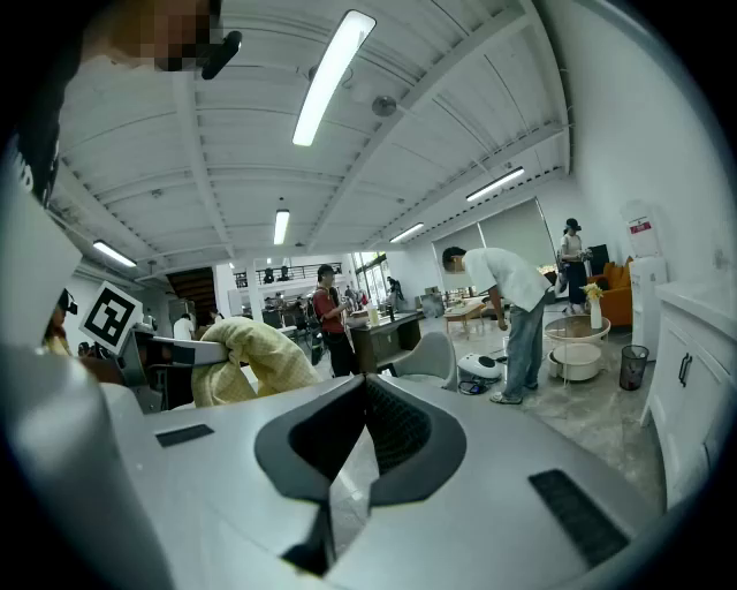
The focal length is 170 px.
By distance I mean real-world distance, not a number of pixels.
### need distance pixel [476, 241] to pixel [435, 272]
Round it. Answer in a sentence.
The direct distance between pixel [476, 241] and pixel [435, 272] works out to 1.4 metres.

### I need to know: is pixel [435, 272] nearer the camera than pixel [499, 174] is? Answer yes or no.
no

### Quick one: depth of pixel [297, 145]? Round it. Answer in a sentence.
From where the picture was taken, pixel [297, 145] is about 1.5 metres away.

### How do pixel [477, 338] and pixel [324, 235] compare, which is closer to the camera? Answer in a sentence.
Between pixel [477, 338] and pixel [324, 235], the one closer to the camera is pixel [477, 338].

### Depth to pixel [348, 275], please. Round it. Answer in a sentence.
The depth of pixel [348, 275] is 5.3 metres.

